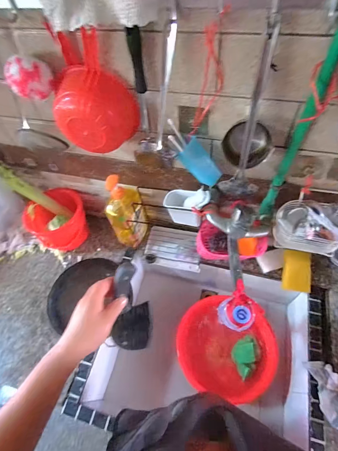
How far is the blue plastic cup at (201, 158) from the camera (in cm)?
60.5
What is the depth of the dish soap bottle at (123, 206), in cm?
81.1
